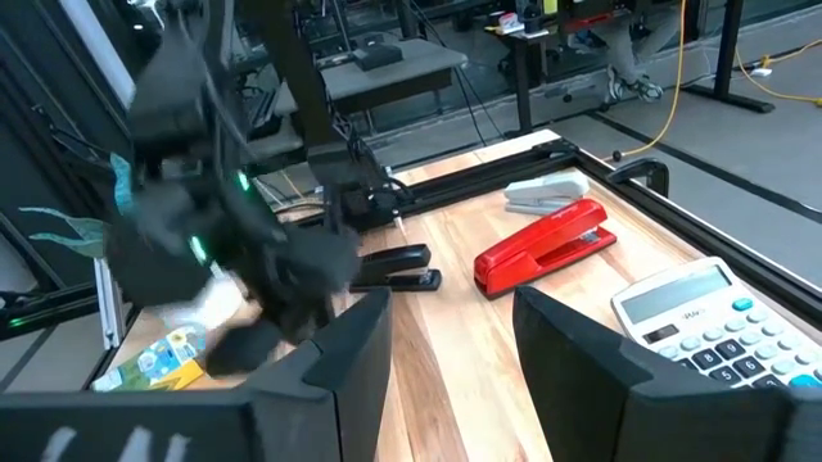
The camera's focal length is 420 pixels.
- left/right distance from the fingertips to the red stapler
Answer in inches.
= right: 6.2
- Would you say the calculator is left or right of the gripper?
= right
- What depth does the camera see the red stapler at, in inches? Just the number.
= 18.7
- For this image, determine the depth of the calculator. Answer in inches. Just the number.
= 14.0
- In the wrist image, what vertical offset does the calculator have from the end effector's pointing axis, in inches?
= down: 5.4
